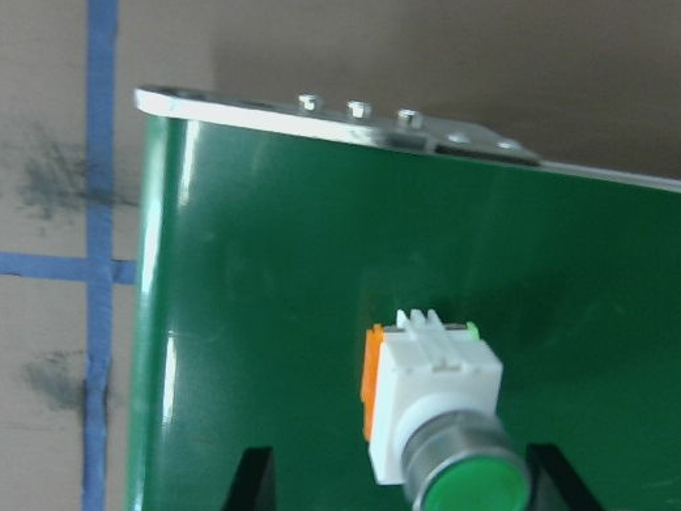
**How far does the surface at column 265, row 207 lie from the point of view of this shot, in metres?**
0.172m from the camera.

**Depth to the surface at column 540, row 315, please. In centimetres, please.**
About 19.2cm from the camera.

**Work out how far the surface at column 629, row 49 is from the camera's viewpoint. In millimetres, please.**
About 233mm.

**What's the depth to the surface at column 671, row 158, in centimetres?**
Somewhere near 24.9cm.

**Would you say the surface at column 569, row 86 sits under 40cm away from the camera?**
yep

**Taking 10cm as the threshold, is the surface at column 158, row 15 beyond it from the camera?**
yep

